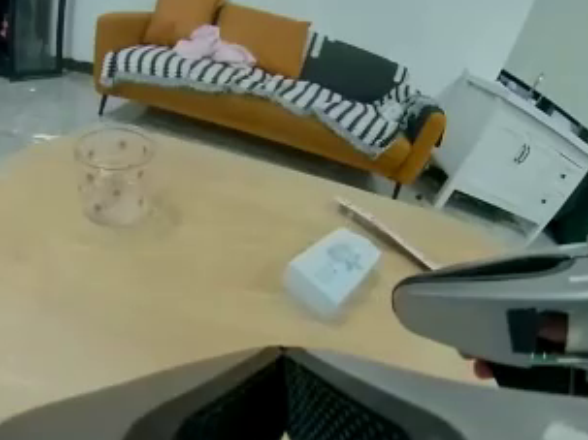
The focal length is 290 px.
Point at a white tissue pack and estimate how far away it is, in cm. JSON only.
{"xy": [330, 268], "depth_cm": 31.3}
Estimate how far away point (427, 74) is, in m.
1.67
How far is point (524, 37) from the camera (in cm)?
151.9
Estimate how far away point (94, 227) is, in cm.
30.2
